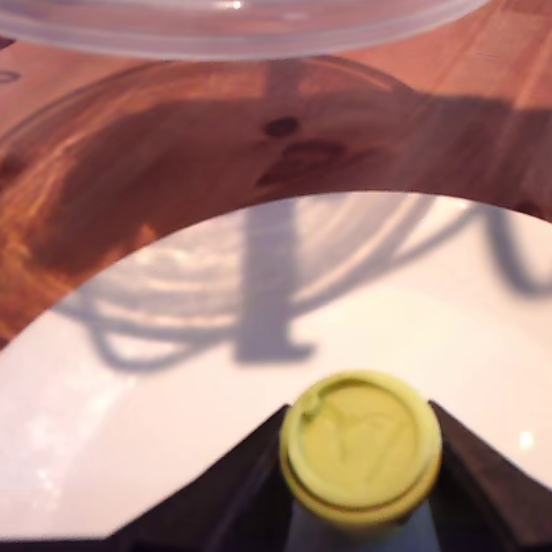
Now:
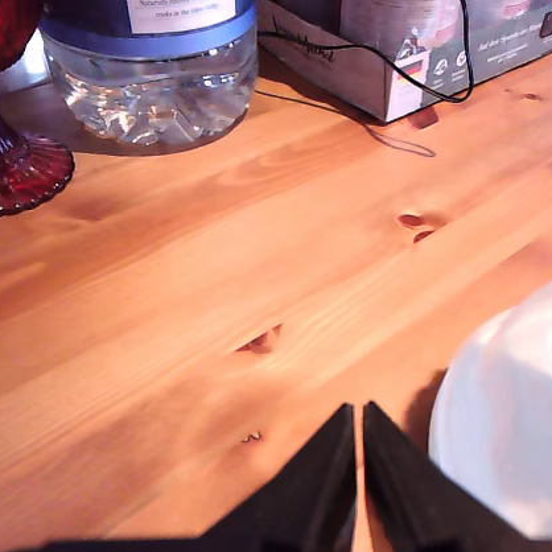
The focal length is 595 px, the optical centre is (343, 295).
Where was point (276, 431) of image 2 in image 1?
out of view
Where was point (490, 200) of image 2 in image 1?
[102, 112]
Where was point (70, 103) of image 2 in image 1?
out of view
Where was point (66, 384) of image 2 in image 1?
out of view
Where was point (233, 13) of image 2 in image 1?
out of view
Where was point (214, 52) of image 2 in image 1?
out of view
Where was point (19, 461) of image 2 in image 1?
out of view
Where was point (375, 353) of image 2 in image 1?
out of view
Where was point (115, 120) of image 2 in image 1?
out of view
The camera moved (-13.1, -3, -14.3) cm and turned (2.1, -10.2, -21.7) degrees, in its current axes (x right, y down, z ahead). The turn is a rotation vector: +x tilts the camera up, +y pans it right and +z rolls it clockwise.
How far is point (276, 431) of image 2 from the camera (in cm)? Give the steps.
Match in image 1: out of view, so can't triangulate
Estimated depth ≈ 29.2 cm
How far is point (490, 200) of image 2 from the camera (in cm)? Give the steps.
Match in image 1: (102, 112)
Lens distortion: small
Without the rotation = (102, 112) rotated by (-2.1, 10.2, 21.7) degrees = (292, 90)
Shift in x = 292 - 490 = -198 px
Pixels from centre = 292 - 343 = -51 px
Depth = (focal length · move right - pixels from centre · move ahead) / shift = (595 · (-13.1) - (-51) · (-14.3)) / (-198) = (-7794.5 - 729.3) / (-198) = -8523.8 / (-198) = 43.0 cm
